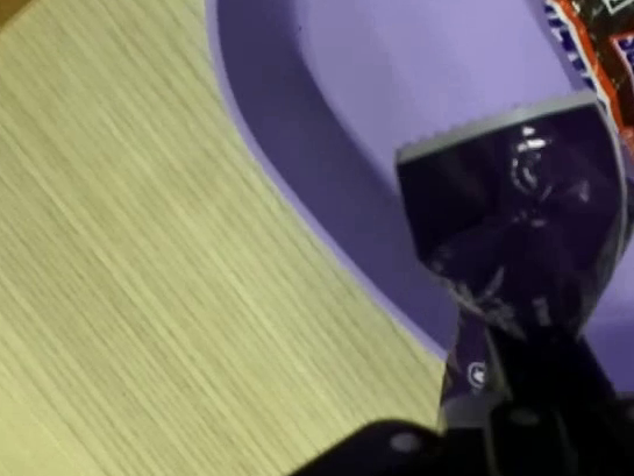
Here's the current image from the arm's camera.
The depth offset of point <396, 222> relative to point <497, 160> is 5in.
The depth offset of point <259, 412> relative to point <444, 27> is 2in.
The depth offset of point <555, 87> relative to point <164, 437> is -3in.
